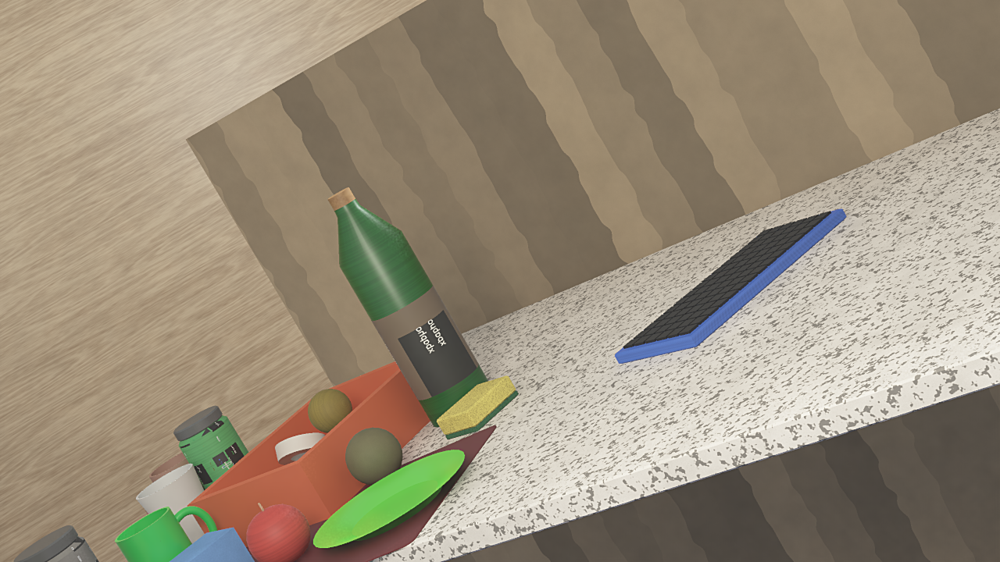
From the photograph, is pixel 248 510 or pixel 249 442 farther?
pixel 249 442

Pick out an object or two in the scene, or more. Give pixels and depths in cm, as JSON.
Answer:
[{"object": "plate", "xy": [390, 500], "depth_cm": 183.3}]

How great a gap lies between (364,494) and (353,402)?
0.361 m

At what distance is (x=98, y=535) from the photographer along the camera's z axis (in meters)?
4.202

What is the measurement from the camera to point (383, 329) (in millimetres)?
2031

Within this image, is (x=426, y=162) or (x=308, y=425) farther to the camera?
(x=426, y=162)

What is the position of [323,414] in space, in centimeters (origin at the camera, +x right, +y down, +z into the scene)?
(-22.3, 16.9, 209.3)

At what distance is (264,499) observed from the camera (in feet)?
6.416

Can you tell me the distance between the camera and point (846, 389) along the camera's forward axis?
140.6 cm

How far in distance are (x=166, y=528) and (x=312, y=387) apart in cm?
245.5

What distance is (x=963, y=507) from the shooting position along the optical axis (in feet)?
7.523

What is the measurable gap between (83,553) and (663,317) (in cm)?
70.5

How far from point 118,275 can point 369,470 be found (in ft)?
8.099

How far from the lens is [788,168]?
2204mm

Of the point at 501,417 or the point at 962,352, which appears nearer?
the point at 962,352

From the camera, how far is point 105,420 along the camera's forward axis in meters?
4.209

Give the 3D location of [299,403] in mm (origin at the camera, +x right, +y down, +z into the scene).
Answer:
(-526, 321, 4366)

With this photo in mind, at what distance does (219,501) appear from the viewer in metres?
1.992
